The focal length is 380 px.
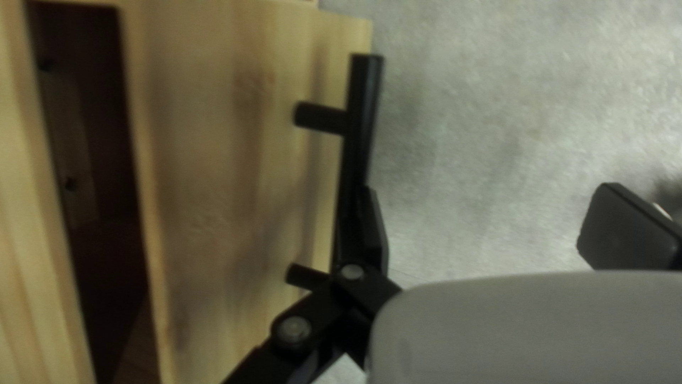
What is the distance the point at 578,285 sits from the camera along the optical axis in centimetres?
8.4

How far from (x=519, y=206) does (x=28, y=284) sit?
0.719ft

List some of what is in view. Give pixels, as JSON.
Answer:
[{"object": "drawer", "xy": [220, 178]}, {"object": "handle", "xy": [364, 107]}]

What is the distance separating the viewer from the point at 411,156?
22.7 cm

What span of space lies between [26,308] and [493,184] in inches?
8.39

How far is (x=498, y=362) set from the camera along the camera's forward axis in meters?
0.069

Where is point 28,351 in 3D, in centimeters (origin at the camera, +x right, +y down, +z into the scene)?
(-11.2, 5.5, 13.9)

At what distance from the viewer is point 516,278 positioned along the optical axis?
8.7 centimetres

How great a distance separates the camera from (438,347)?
73 mm

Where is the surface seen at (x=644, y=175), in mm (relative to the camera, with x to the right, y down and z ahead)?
(147, -11, 184)

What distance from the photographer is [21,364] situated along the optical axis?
0.145 meters

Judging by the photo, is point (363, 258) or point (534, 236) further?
point (534, 236)

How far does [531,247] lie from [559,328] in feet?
0.514

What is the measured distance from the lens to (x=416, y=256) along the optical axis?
24.7cm

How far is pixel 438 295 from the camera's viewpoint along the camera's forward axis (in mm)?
83

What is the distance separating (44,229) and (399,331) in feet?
0.333

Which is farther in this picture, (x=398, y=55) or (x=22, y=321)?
(x=398, y=55)

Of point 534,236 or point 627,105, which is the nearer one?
point 627,105
